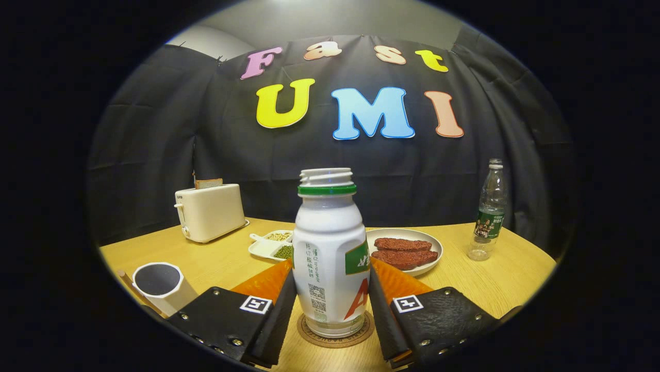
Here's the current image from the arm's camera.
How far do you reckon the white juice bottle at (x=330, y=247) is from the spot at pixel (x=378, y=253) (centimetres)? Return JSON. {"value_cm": 21.7}
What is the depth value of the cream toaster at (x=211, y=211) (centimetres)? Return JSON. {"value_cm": 34.4}
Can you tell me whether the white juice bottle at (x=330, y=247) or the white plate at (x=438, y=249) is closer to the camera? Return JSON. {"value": "white juice bottle"}
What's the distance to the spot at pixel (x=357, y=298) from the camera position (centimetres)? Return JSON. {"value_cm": 9.8}
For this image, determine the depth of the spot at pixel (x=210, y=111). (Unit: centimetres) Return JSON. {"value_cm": 62.0}
